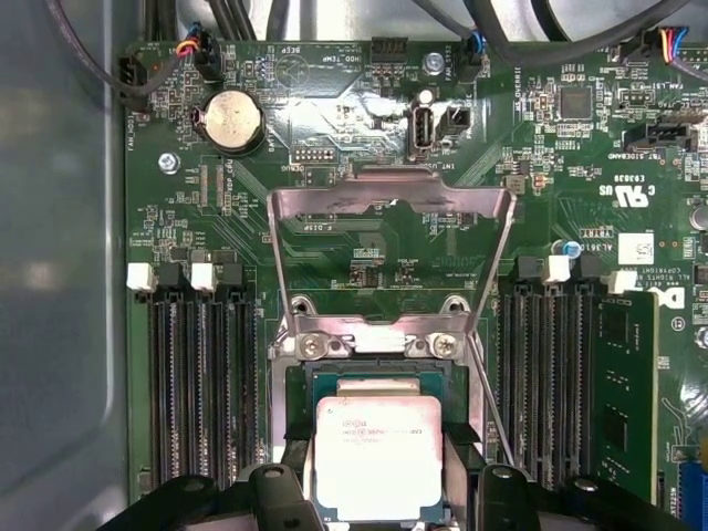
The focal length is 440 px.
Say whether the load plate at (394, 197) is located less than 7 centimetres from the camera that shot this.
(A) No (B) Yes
A
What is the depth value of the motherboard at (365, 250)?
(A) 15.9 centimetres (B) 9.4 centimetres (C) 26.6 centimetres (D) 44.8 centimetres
A
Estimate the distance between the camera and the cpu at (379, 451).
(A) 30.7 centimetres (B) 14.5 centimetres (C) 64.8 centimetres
B
